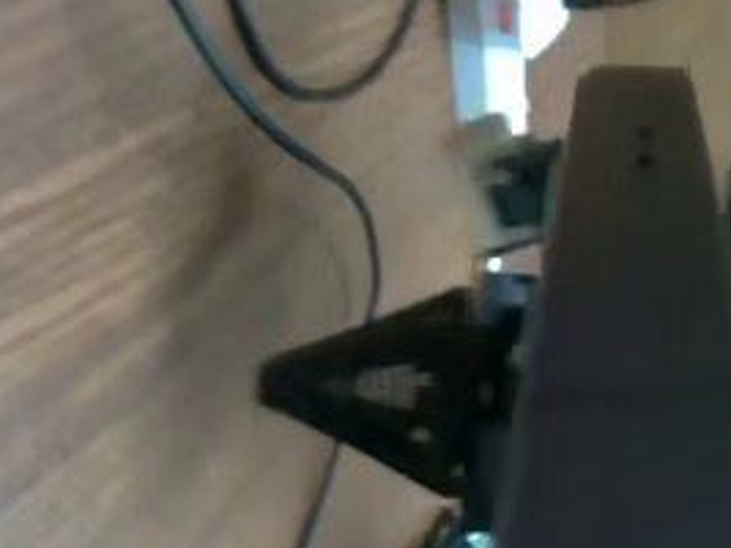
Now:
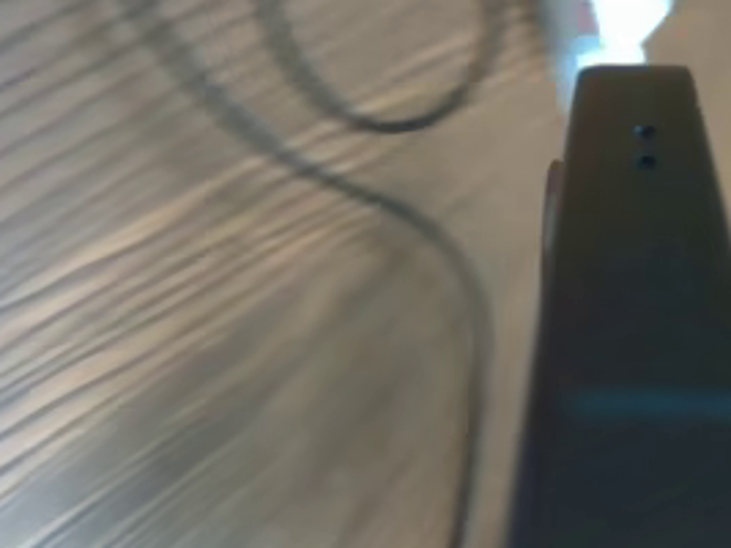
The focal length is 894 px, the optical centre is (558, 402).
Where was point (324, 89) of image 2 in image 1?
[258, 43]
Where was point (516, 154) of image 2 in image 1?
[409, 137]
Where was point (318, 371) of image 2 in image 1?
[212, 350]
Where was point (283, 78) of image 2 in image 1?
[226, 25]
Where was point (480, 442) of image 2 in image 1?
hidden
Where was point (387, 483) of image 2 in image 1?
[254, 471]
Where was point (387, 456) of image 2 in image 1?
[258, 443]
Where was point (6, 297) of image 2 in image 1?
out of view
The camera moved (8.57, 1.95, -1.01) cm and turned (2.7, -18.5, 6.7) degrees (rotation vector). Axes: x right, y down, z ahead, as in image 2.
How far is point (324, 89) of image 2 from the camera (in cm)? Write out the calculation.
In image 1: (258, 43)
Lens distortion: small
Without the rotation = (258, 43) rotated by (-2.7, 18.5, -6.7) degrees = (525, 129)
Shift in x = 525 − 324 = 201 px
Pixels from centre = 525 − 558 = -33 px
Depth = (focal length × move right − pixels from centre × move ahead) ÷ shift = (894 × 8.57 − (-33) × (-1.01)) ÷ 201 = (7661.58 − 33.33) ÷ 201 = 7628.25 ÷ 201 = 38.0 cm
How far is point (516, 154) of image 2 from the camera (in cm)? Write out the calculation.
In image 1: (409, 137)
Lens distortion: small
Without the rotation = (409, 137) rotated by (-2.7, 18.5, -6.7) degrees = (673, 186)
Shift in x = 673 − 516 = 157 px
Pixels from centre = 673 − 558 = 115 px
Depth = (focal length × move right − pixels from centre × move ahead) ÷ shift = (894 × 8.57 − 115 × (-1.01)) ÷ 157 = (7661.58 − (-116.15)) ÷ 157 = 7777.73 ÷ 157 = 49.5 cm
